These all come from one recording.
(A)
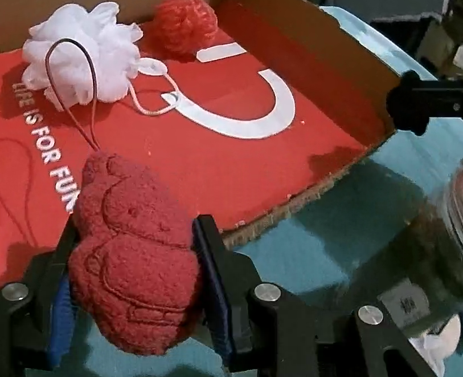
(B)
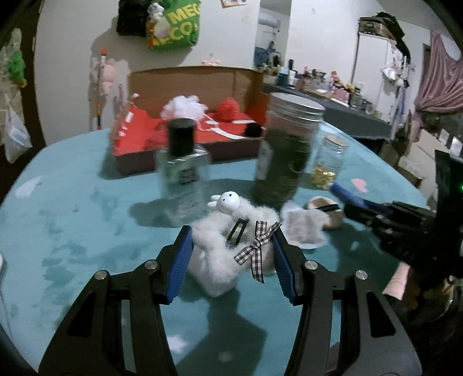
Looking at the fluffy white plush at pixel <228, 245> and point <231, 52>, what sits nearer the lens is the fluffy white plush at pixel <228, 245>.
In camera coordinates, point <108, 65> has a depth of 29.2 inches.
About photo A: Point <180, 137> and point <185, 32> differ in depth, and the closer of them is point <180, 137>.
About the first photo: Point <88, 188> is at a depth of 4.1 inches.
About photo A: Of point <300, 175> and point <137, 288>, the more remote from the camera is point <300, 175>.
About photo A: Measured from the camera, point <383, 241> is 10.3 inches away.
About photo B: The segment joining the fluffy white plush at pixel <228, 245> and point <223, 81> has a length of 18.1 inches.
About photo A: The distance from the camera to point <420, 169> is 13.3 inches.
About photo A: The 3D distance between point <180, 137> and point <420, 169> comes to 10.2 inches.
